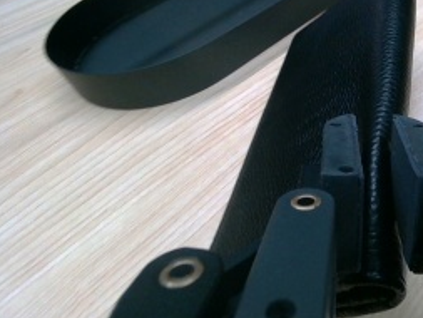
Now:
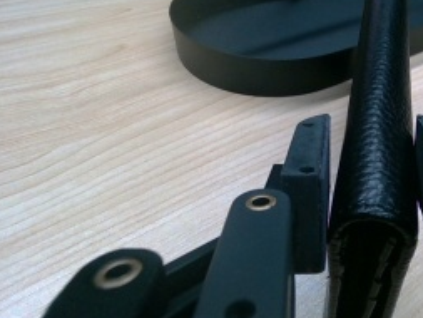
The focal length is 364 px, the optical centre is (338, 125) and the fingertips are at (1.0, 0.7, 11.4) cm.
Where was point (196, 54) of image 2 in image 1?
[87, 83]
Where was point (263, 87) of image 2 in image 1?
[161, 95]
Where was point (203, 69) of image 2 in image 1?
[96, 95]
